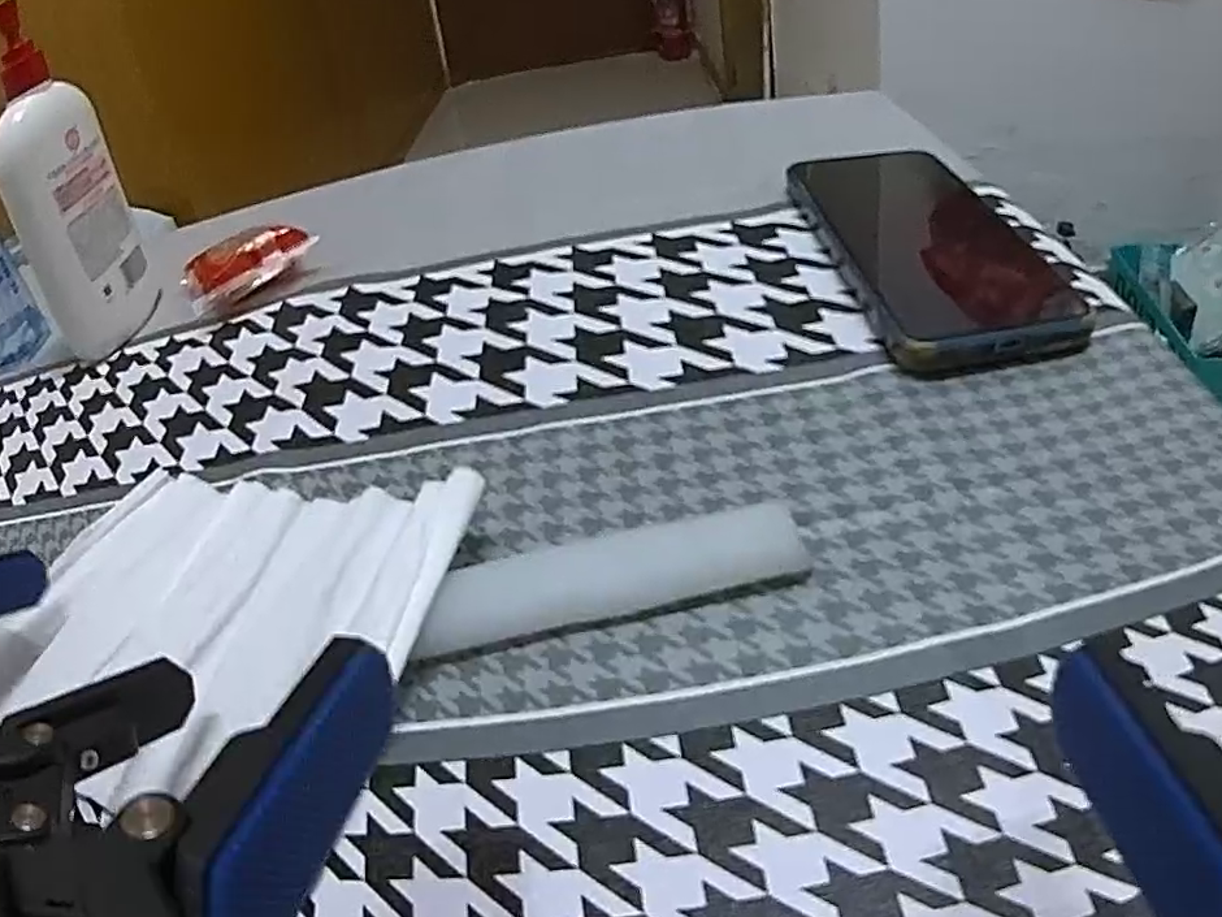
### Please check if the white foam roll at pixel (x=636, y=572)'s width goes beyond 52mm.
nope

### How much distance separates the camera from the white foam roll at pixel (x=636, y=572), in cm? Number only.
19.2

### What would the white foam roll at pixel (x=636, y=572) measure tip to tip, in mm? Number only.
95

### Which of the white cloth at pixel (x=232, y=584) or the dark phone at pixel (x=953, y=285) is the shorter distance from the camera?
white cloth

